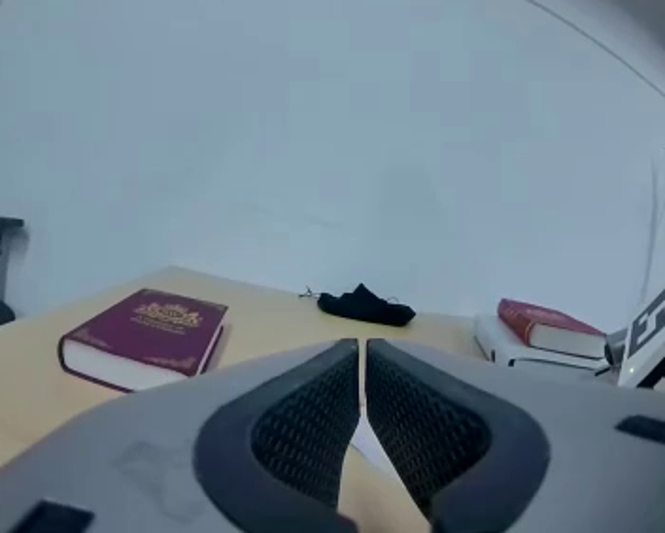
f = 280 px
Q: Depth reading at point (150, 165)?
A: Estimated at 74.3 cm.
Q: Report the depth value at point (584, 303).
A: Around 98.1 cm.
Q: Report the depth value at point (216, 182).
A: Roughly 77.1 cm from the viewpoint.
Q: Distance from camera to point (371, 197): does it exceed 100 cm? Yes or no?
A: no
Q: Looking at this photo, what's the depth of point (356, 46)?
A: I'd say 72.5 cm.
